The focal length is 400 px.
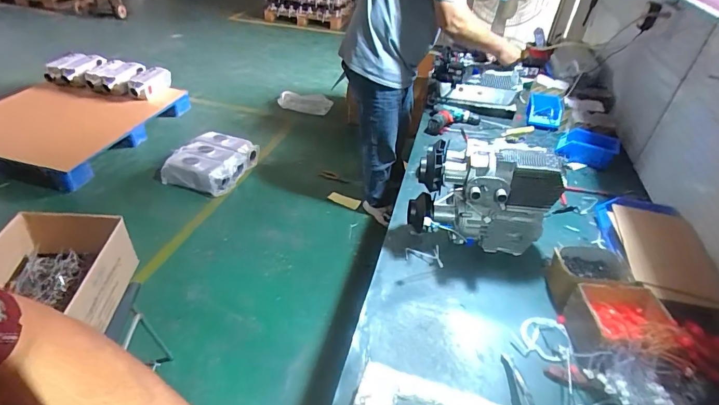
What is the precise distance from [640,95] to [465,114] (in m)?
0.602

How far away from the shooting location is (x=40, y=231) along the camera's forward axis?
3.693 feet

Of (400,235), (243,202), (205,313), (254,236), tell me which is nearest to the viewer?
(400,235)

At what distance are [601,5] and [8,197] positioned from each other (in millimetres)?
3432

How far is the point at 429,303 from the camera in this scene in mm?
922

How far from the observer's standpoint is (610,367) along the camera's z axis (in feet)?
2.460

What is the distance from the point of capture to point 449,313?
0.904 metres

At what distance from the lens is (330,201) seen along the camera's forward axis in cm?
235.4

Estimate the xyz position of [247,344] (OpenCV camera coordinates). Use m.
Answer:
(-0.451, 0.569, 1.620)

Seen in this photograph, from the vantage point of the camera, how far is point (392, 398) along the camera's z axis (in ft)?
2.241

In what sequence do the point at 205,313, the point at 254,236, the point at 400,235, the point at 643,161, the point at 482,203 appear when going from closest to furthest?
the point at 482,203 → the point at 400,235 → the point at 643,161 → the point at 205,313 → the point at 254,236

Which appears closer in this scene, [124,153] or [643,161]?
[643,161]

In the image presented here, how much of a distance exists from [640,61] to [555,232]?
82.0 centimetres

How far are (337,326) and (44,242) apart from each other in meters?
1.040

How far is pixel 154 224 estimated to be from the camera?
2.152 m

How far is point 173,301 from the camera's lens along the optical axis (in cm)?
164.0

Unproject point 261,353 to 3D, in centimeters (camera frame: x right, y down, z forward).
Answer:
(-39.3, 60.2, 161.7)

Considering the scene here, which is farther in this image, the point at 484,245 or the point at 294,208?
the point at 294,208

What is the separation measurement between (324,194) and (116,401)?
86.79 inches

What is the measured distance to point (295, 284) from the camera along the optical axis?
1.839 m

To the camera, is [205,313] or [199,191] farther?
[199,191]

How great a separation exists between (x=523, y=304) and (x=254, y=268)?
4.170 feet

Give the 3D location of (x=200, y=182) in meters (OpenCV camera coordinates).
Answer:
(-0.877, -0.109, 2.197)
